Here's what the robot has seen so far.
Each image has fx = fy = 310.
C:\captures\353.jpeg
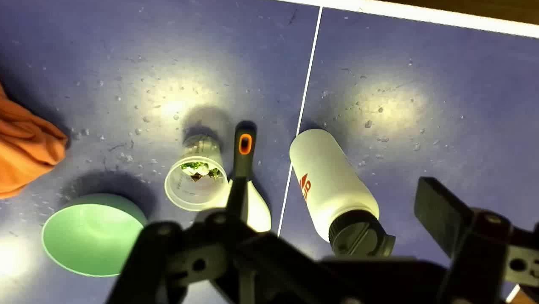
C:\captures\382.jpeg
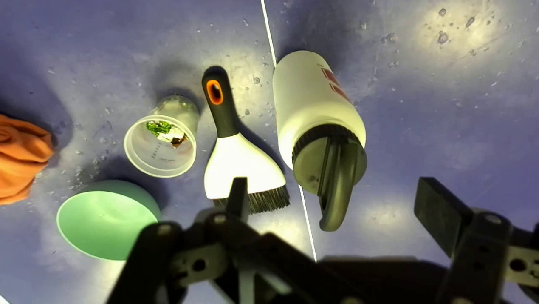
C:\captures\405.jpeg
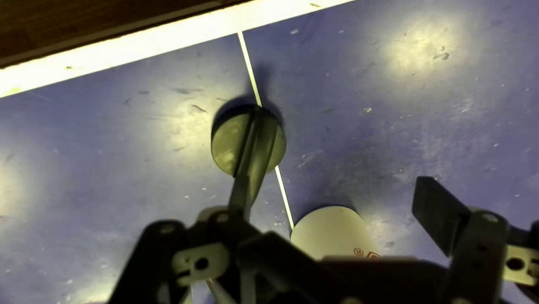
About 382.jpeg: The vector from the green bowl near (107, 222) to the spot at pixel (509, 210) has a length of 825 mm.
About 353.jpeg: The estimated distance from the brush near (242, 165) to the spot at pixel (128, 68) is 238 mm.
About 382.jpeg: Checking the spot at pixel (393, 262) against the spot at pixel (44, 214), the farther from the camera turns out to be the spot at pixel (44, 214).
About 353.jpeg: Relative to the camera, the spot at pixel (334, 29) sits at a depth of 491 mm.
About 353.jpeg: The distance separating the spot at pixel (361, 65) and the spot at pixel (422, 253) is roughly 535 mm.
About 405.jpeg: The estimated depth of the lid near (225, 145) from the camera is 279 mm.
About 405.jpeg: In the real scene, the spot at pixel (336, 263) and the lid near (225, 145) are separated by 198 mm, point to point.
